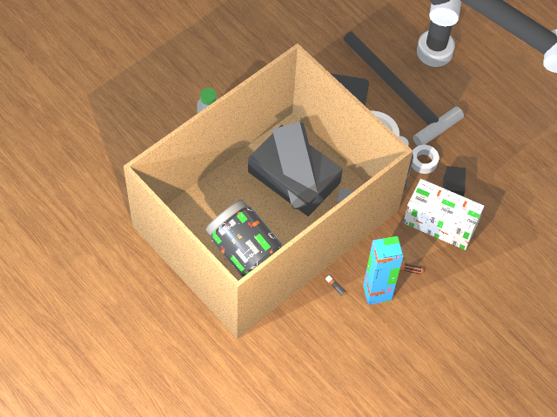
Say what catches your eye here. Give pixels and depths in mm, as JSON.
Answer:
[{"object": "hammer", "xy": [406, 94], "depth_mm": 2474}, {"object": "block", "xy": [455, 180], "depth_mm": 2358}]

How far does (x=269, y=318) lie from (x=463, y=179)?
17.83 inches

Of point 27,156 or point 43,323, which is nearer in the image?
point 43,323

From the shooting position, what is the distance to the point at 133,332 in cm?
224.0

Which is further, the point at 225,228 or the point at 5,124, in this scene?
the point at 5,124

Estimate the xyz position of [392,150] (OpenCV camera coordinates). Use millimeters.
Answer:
(202, -102, 2225)

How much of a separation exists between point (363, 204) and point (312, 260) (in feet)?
0.439

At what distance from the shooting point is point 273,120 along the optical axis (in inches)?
95.74

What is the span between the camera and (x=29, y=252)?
2.310 m

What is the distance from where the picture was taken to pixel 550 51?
230.7 centimetres

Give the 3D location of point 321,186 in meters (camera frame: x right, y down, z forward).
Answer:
(0.080, -0.041, 2.329)

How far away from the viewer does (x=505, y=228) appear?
236.5 centimetres

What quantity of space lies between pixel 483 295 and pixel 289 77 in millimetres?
539

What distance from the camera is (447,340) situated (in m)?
2.251

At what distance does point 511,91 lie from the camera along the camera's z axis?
2514 millimetres

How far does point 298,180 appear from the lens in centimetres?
233.2

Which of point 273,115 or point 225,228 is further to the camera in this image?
point 273,115

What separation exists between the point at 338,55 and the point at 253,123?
27.8cm
